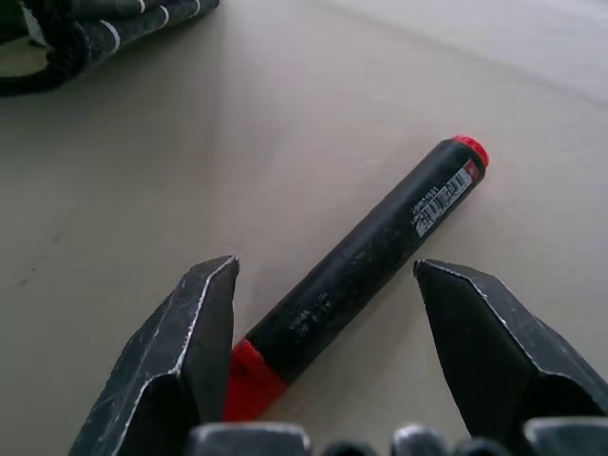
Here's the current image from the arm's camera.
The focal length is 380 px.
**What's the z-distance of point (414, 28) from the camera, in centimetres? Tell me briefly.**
The camera sees point (414, 28) at a depth of 16.9 centimetres.

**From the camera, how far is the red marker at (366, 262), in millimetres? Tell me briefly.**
In camera coordinates, the red marker at (366, 262) has a depth of 110 millimetres.

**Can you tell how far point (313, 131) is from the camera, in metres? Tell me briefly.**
Seen from the camera, point (313, 131) lies at a depth of 0.147 metres.

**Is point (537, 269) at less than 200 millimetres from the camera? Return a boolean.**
true

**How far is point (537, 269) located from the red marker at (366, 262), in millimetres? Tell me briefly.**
The vector from point (537, 269) to the red marker at (366, 262) has a length of 59 millimetres.

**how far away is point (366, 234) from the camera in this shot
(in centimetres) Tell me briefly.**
Measured from the camera, point (366, 234) is 11.4 centimetres away.

